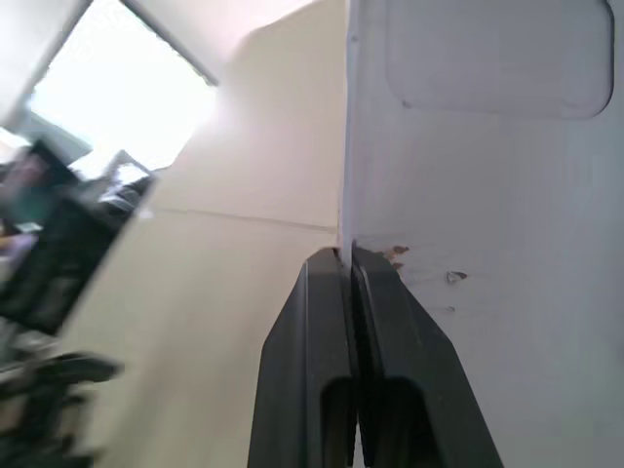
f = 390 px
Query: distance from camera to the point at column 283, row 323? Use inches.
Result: 2.7
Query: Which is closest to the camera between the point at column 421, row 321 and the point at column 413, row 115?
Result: point at column 421, row 321
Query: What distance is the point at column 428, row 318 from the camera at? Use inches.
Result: 2.7
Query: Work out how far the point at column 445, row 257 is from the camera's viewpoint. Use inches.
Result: 4.3
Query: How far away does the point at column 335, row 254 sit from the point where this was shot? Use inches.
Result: 3.5
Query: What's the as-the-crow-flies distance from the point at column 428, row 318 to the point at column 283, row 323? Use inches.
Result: 1.0
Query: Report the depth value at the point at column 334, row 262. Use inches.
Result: 3.2
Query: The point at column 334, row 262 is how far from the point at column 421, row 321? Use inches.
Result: 0.9
